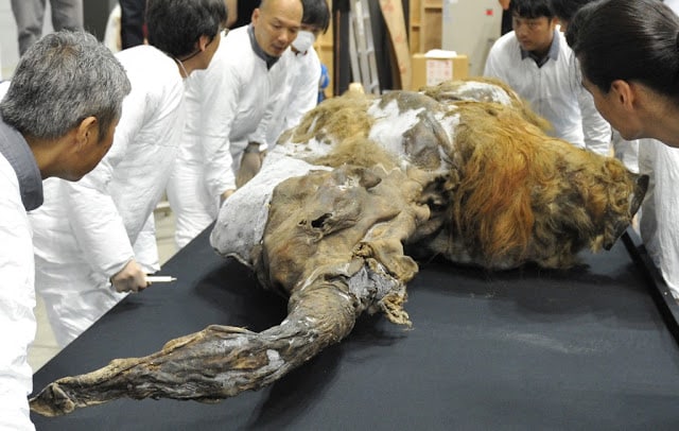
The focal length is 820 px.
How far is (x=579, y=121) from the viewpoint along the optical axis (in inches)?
143

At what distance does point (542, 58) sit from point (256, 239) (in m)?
1.95

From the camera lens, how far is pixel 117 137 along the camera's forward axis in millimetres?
2057

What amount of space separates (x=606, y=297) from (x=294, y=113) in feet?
7.43

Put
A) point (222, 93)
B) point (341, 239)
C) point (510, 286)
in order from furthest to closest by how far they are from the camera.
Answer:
point (222, 93), point (510, 286), point (341, 239)

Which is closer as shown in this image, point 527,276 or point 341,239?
point 341,239

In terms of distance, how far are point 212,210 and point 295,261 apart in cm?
168

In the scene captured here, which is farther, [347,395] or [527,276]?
[527,276]

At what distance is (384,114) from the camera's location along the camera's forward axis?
7.75 feet

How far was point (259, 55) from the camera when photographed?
3258mm

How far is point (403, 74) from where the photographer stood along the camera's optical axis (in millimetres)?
6809

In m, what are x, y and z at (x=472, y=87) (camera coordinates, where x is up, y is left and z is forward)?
(0.40, -0.42, 2.58)

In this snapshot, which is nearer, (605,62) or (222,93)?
(605,62)

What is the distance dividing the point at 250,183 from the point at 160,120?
12.5 inches

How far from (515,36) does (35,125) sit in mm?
2685

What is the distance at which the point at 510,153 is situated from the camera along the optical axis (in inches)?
84.3

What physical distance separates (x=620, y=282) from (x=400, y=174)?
0.66 m

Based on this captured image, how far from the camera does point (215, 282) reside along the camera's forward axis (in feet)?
6.91

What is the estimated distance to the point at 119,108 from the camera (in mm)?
1428

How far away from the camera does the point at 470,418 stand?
1441mm

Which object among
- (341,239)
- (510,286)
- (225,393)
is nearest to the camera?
(225,393)

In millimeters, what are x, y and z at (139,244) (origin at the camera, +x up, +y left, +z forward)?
(-91, 623, 2551)

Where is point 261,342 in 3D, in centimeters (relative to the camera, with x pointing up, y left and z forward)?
(-21, 13, 138)
